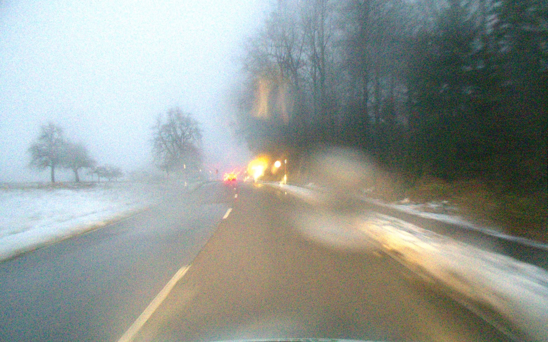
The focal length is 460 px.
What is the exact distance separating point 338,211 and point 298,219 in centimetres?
208

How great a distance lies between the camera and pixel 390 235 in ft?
32.8

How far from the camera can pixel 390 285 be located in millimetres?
6286

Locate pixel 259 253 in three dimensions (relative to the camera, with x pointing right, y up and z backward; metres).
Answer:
(-0.36, -1.53, -8.69)

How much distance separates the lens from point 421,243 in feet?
29.3

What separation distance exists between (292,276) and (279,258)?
5.03ft

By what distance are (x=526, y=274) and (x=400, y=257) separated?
2276mm

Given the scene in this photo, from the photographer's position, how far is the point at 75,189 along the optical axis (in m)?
34.1

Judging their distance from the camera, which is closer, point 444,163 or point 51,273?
point 51,273

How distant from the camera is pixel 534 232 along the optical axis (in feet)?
36.6

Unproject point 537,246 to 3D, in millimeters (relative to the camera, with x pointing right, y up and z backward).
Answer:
(5329, -1528, -9489)

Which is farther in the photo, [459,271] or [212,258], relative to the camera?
[212,258]

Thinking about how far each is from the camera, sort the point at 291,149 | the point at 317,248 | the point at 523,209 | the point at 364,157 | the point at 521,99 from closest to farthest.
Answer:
the point at 317,248 < the point at 523,209 < the point at 521,99 < the point at 364,157 < the point at 291,149

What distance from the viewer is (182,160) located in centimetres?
4049

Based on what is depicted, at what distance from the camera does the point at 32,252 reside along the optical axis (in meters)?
9.53

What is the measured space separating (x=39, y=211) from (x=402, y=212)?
550 inches

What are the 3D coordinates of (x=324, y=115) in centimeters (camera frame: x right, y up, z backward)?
(443, 483, -4453)

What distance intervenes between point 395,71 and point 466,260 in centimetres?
1592

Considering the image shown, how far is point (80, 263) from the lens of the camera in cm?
807

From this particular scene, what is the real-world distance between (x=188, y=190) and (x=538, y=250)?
3354 centimetres

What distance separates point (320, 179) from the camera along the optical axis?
143ft

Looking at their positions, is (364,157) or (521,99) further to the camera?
(364,157)

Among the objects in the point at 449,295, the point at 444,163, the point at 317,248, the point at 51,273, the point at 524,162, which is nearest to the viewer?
the point at 449,295
